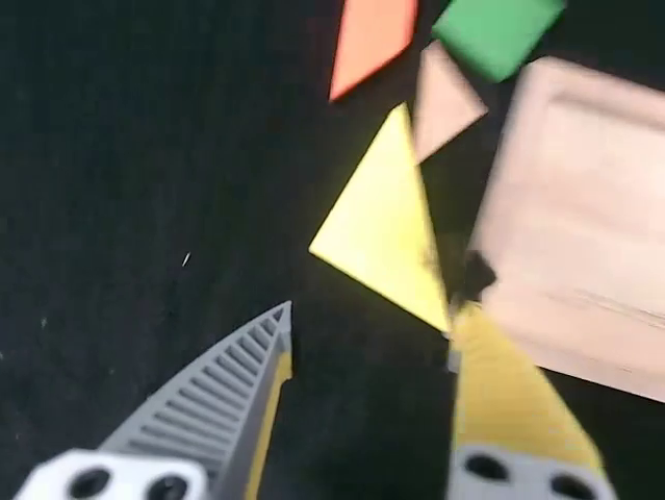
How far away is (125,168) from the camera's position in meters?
0.19

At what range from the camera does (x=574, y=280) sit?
0.20 metres

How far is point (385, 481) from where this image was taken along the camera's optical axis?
0.21 m

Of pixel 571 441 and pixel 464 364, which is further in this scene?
pixel 464 364

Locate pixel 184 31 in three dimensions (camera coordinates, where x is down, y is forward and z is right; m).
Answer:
(-0.084, 0.182, -0.057)

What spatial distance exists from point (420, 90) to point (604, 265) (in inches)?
4.10

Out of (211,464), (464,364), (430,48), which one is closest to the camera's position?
(211,464)

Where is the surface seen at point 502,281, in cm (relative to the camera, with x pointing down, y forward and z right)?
(1.3, 19.8, 7.0)

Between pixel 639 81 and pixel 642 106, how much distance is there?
0.01 m

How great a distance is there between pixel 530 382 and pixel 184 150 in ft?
0.49

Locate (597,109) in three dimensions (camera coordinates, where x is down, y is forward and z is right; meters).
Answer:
(-0.055, 0.189, 0.104)

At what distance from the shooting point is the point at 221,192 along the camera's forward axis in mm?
189

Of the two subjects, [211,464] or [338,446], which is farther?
[338,446]

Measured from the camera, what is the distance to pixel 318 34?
0.606 feet

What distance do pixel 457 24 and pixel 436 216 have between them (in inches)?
2.93

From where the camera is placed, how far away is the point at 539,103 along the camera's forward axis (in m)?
0.19

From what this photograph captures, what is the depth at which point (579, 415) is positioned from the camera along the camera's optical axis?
8.31 inches

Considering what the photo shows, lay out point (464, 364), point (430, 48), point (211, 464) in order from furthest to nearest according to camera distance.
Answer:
point (430, 48) > point (464, 364) > point (211, 464)

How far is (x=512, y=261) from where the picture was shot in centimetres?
19.7

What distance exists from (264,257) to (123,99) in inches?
3.26

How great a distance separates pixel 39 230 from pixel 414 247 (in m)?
0.15

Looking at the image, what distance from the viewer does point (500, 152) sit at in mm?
193

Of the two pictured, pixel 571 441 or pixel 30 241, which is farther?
pixel 30 241
